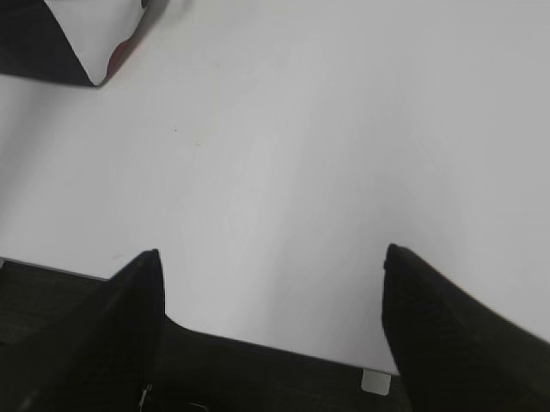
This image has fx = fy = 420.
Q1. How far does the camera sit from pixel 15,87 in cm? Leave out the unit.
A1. 43.5

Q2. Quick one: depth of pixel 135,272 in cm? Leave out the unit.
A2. 10.2

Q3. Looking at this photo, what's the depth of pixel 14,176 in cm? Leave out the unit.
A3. 39.3

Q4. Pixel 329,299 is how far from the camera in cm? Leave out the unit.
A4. 34.0

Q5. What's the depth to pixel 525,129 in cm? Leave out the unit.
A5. 40.0

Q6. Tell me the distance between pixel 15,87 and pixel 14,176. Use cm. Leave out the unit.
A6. 10.4

